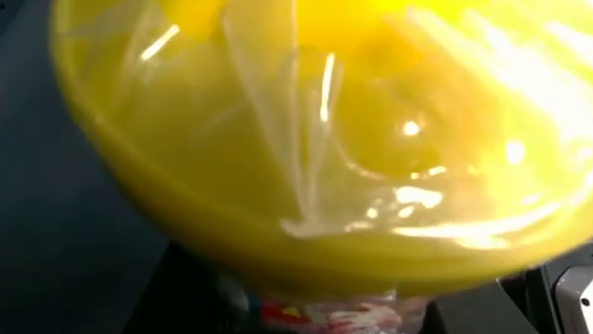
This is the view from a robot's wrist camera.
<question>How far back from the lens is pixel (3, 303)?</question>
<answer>The camera is 19.3 cm from pixel (3, 303).</answer>
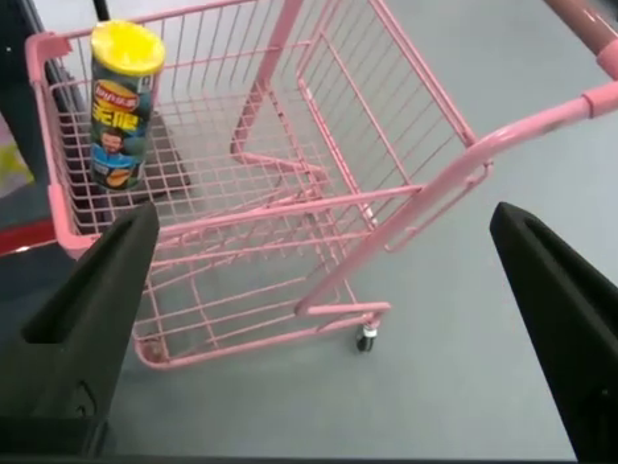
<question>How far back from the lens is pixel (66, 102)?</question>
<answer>The camera is 57.4 cm from pixel (66, 102).</answer>
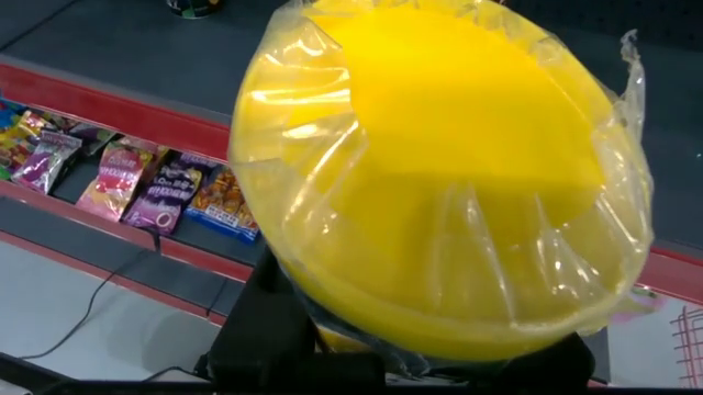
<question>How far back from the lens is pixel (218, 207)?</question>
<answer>The camera is 72.7 cm from pixel (218, 207).</answer>
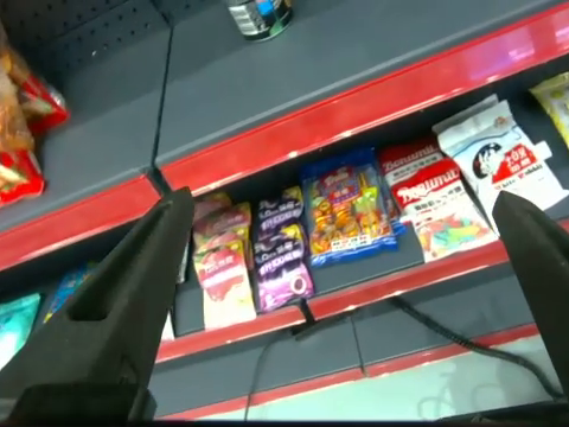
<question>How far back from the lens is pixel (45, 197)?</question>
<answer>The camera is 46.9 cm from pixel (45, 197).</answer>
